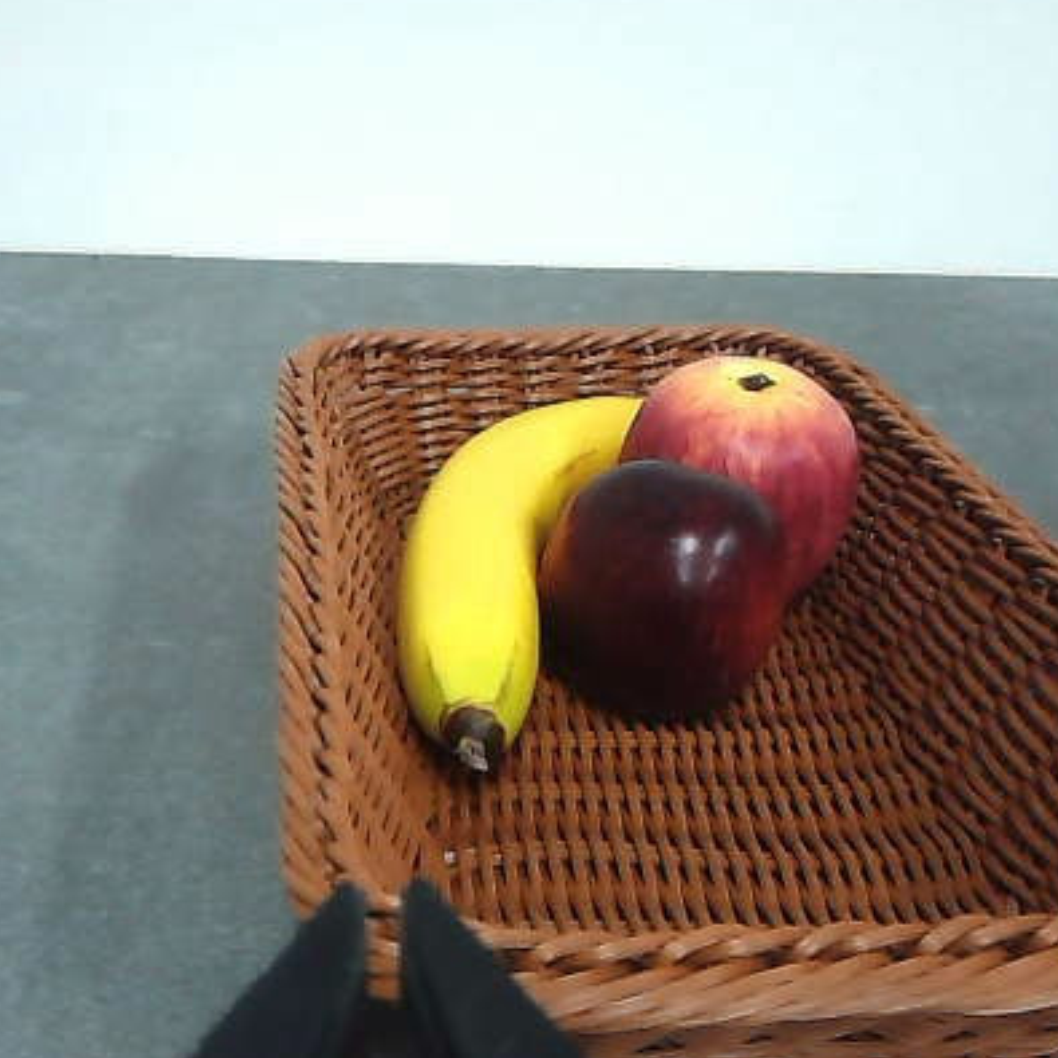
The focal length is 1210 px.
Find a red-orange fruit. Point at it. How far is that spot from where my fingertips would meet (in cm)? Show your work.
Where the fingertips would meet: at (394, 917), depth ≈ 12.3 cm
Red-orange fruit: at (753, 437), depth ≈ 33.5 cm
Forward = object depth - fingertip depth = 33.5 - 12.3 = 21.2 cm
Right of the fingertips ≈ 10.1 cm
Down from the fingertips ≈ -8.1 cm
Total distance = √(forward² + right² + down²) = √(21.2² + 10.1² + (-8.1)²) = 24.8 cm
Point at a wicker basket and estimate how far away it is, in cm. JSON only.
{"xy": [1008, 788], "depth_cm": 28.5}
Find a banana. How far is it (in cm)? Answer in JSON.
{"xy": [478, 555], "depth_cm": 32.0}
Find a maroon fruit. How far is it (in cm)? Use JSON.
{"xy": [665, 585], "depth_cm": 29.7}
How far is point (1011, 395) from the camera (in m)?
0.563
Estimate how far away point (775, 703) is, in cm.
33.8
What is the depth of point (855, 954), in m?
0.194
